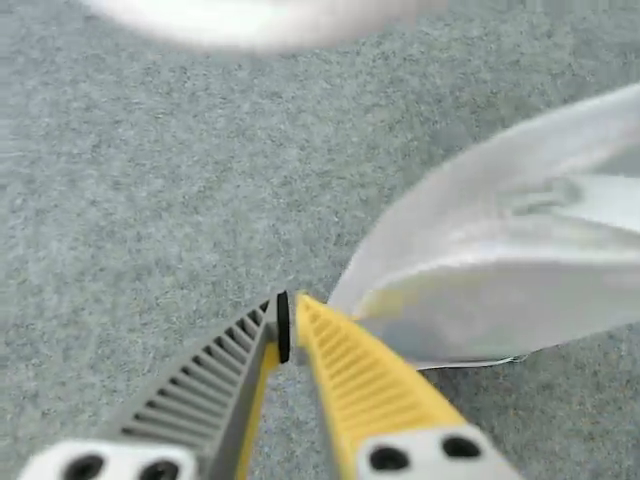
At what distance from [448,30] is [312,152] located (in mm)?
150

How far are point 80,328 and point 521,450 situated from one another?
0.868 ft

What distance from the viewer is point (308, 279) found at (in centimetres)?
28.0

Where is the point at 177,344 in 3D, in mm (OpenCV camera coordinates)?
(-76, 62, 259)

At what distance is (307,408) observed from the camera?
10.15 inches

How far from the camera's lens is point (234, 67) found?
12.36 inches

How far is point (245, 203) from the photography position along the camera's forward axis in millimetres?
288

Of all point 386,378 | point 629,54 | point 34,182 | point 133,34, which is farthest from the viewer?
point 629,54

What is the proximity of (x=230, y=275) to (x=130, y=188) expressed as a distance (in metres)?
0.083

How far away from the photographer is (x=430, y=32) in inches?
13.54

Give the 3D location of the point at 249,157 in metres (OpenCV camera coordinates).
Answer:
(-0.040, -0.051, 0.297)

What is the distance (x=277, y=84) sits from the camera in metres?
0.315

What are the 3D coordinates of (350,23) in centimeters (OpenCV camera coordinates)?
(2.9, -15.7, 33.6)

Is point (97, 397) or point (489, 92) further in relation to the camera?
point (489, 92)

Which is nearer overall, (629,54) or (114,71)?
(114,71)

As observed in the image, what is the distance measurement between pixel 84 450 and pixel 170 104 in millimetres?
265

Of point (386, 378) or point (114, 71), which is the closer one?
point (386, 378)

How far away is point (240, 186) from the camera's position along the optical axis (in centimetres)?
29.1

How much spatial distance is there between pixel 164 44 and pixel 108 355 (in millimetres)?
206

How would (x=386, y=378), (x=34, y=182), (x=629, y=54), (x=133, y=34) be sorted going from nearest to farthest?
(x=386, y=378) → (x=34, y=182) → (x=133, y=34) → (x=629, y=54)

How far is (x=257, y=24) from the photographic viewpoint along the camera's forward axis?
326 mm

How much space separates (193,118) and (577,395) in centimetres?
30.1

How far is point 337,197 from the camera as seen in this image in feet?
0.975
